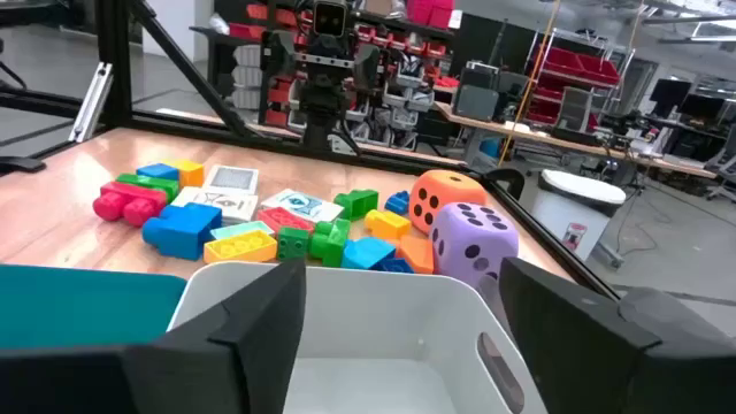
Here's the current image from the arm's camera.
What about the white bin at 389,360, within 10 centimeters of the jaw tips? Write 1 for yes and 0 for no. 0
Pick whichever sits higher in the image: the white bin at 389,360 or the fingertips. the fingertips
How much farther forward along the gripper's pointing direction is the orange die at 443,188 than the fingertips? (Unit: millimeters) 374 millimeters
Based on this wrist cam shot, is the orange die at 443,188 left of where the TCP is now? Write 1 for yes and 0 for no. 0
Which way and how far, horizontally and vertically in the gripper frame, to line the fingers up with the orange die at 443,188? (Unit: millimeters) 86 millimeters to the right, 91 millimeters down
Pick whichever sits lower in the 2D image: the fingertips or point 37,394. point 37,394
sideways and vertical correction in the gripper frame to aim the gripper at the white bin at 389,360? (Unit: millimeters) 5 millimeters to the right, 163 millimeters down
